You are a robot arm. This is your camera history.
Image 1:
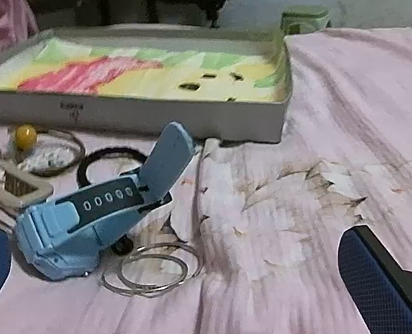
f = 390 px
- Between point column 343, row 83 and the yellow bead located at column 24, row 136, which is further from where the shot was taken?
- The more distant is point column 343, row 83.
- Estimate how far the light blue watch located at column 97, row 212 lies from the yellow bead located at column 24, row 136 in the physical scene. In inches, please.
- Looks like 5.3in.
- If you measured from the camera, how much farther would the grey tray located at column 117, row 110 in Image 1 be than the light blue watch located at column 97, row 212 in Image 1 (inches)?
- 5.2in behind.
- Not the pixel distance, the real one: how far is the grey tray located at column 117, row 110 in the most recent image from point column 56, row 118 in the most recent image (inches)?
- 2.5in or so.
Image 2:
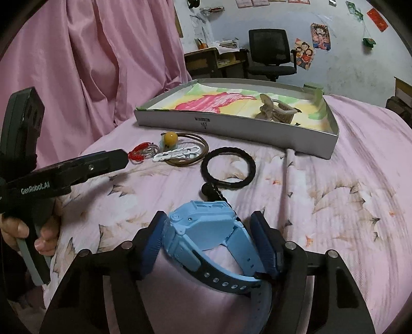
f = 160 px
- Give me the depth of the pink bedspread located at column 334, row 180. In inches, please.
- Around 4.8in.
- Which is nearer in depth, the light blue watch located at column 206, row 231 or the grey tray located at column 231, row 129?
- The light blue watch is closest.
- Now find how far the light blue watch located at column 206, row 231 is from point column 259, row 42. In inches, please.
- Best guess: 78.5in.
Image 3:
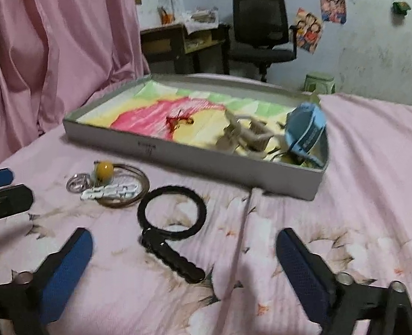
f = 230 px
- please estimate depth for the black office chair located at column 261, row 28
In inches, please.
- That's 61.8in.
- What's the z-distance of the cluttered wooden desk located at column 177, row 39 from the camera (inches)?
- That's 37.1in.
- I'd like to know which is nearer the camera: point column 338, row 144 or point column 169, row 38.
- Point column 338, row 144 is closest.
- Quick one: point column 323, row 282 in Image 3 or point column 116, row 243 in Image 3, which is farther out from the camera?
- Point column 116, row 243 in Image 3 lies farther out.
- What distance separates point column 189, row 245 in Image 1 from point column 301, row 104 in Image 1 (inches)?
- 8.5in
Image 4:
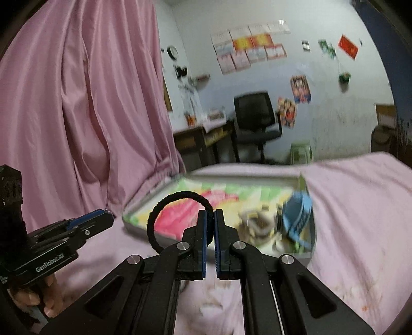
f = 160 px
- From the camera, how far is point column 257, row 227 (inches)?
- Close to 8.2in.
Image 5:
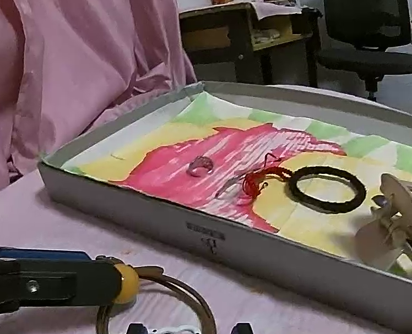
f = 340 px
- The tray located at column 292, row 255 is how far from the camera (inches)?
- Around 5.7in.
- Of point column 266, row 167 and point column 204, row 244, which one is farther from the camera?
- Point column 266, row 167, I'd say.
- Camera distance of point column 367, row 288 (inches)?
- Roughly 5.0in.
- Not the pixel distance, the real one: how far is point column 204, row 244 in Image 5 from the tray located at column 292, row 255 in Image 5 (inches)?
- Close to 2.0in.
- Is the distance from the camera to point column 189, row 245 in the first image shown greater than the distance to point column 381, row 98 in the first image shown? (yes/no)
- No
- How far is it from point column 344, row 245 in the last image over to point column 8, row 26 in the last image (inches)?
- About 23.9in, straight-line.
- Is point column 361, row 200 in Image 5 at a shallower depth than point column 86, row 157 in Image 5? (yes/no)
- Yes
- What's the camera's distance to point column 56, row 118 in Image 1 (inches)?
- Roughly 13.0in from the viewpoint.
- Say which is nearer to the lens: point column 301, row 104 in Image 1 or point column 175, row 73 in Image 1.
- Point column 301, row 104 in Image 1.
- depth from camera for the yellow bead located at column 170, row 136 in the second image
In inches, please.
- It's 7.3in away.
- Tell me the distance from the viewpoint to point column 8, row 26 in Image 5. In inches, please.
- 19.4in.
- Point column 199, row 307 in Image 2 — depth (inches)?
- About 2.7in.
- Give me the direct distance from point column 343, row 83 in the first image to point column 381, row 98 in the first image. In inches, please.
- The distance is about 2.2in.
